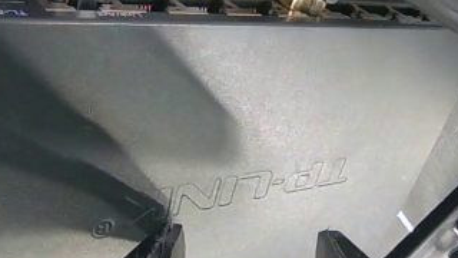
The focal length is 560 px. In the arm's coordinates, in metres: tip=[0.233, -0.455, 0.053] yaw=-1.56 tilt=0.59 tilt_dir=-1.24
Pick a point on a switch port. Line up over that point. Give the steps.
Switch port: pixel (236, 5)
Spot straight below the gripper: (224, 203)
Gap right in the picture: about 0.011 m
Gap up in the picture: about 0.053 m
Picture right, in the arm's axes = (cos(yaw), sin(yaw)) = (cos(-1.56), sin(-1.56)) = (0.011, -1.000)
Picture up, in the arm's axes = (-sin(yaw), cos(yaw)) = (1.000, 0.011)
Move = gap right * picture right + gap up * picture up = 0.011 * (0.011, -1.000) + 0.053 * (1.000, 0.011) = (0.053, -0.010) m
Goal = tip + move = (0.233, -0.455) + (0.053, -0.010) = (0.286, -0.465) m
Length of the move = sqrt(0.053^2 + (-0.010)^2) = 0.054 m
Lined up to begin with (within 0.02 m)? 0.054 >= 0.02, so no
